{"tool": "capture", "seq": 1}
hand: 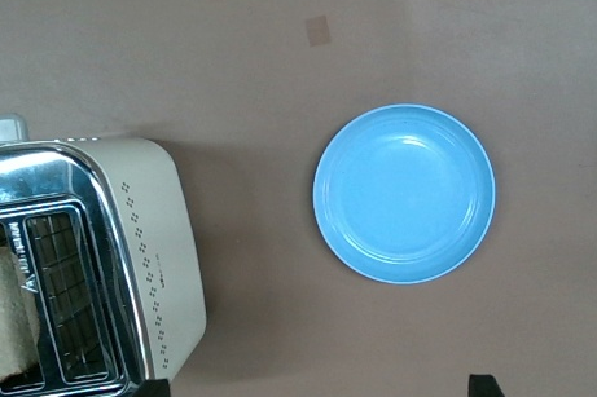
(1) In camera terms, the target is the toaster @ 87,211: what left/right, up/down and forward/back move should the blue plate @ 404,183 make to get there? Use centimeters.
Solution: Left 26.1 centimetres, then down 2.7 centimetres, then back 17.7 centimetres
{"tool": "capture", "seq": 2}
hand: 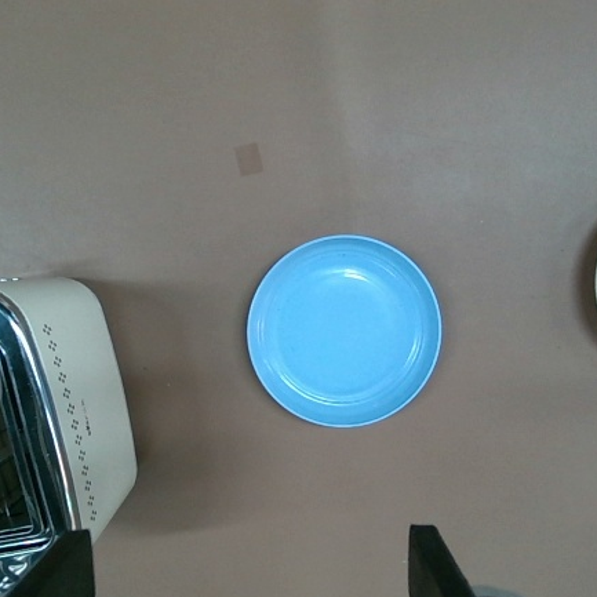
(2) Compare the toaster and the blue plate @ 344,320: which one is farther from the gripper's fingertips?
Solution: The blue plate
